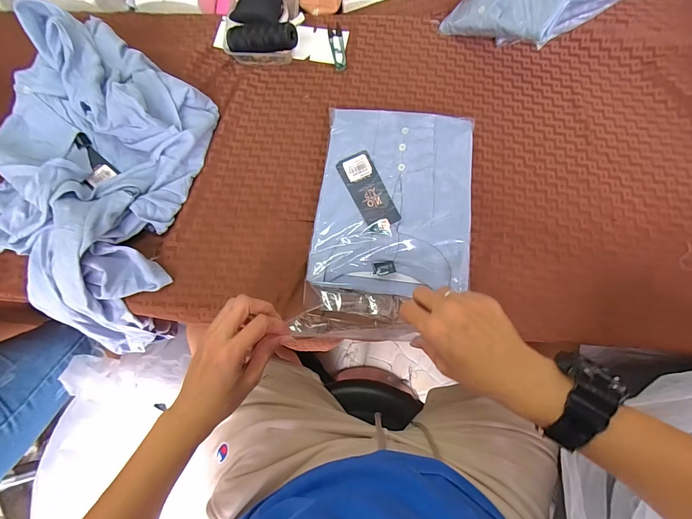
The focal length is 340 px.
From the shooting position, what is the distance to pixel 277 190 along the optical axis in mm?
514

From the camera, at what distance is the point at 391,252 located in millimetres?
445

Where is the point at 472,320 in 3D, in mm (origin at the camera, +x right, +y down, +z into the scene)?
(113, 54, 306)

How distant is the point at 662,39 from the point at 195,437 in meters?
0.863

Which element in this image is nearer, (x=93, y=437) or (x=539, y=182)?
(x=539, y=182)

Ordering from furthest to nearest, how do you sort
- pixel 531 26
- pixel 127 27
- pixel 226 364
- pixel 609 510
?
pixel 127 27
pixel 531 26
pixel 609 510
pixel 226 364

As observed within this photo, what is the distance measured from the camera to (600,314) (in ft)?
1.467

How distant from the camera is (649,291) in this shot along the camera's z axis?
449 millimetres

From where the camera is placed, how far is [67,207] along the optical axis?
0.441m

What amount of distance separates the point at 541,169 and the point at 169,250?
21.85 inches

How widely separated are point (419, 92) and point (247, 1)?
330 millimetres

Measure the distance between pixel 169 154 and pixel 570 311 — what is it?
23.39 inches

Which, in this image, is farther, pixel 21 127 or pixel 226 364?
pixel 21 127

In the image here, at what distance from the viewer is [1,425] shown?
0.554 m

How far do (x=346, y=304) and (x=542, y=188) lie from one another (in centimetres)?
33.2

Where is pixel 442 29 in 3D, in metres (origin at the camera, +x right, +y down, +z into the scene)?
(0.167, -0.398, 0.591)

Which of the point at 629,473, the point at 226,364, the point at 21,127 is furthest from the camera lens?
the point at 21,127

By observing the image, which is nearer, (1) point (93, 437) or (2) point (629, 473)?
(2) point (629, 473)

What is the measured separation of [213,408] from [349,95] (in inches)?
19.52

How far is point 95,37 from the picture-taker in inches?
20.34

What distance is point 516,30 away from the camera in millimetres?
475

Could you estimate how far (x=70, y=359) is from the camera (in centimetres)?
63.3

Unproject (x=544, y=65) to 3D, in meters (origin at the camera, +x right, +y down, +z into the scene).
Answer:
(0.329, -0.321, 0.568)
